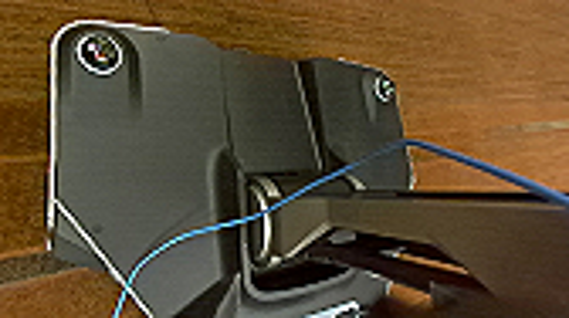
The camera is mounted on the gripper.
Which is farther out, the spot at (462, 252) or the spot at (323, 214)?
spot at (323, 214)

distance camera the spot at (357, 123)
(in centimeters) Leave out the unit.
62.9

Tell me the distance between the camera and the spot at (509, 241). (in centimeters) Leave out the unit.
17.8

